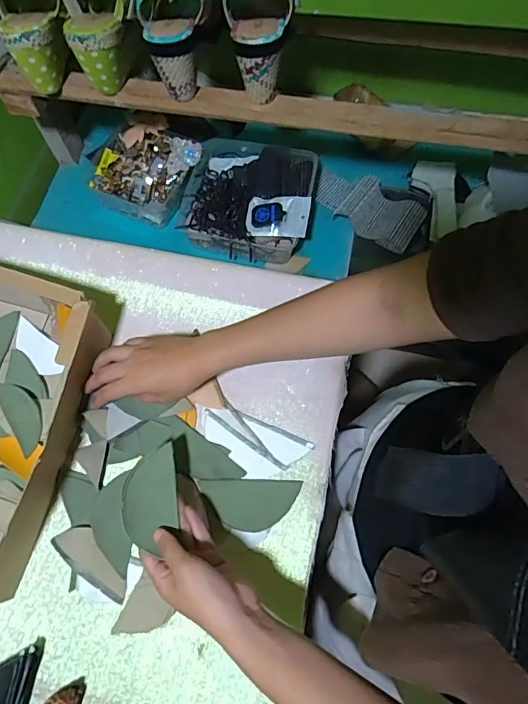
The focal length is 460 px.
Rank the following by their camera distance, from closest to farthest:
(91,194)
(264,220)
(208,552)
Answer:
(208,552) < (264,220) < (91,194)

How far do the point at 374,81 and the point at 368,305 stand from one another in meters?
0.627

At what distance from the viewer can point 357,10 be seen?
596 millimetres

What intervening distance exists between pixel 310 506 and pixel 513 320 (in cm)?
30.7

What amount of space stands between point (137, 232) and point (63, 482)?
427 millimetres

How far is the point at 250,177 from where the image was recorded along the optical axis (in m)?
0.731

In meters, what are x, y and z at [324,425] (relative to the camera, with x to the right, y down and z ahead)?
(0.068, 0.083, 0.560)

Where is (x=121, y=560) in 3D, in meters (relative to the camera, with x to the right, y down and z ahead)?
(-0.156, 0.223, 0.509)

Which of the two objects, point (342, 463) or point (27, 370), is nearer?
point (27, 370)

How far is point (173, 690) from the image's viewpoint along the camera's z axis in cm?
48.2

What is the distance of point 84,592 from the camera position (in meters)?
0.490

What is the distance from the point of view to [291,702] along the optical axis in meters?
0.364

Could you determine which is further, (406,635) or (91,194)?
(91,194)

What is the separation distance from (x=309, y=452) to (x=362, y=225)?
1.282 ft

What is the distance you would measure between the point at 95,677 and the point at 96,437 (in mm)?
235

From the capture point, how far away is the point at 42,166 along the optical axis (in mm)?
799

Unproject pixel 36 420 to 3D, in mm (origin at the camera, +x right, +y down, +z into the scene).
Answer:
(-273, 80, 539)

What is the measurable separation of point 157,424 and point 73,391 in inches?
4.10

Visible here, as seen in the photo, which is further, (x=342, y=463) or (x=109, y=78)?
(x=342, y=463)

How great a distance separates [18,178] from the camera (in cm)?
75.9

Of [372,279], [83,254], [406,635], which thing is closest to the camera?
[406,635]

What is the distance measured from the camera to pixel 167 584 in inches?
16.53

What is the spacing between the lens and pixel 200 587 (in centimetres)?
40.5
